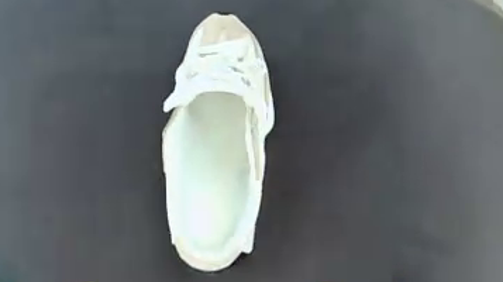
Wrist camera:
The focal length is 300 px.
Question: How wide does the hand have to open to take the shoe in centimetres?
Answer: 8.7

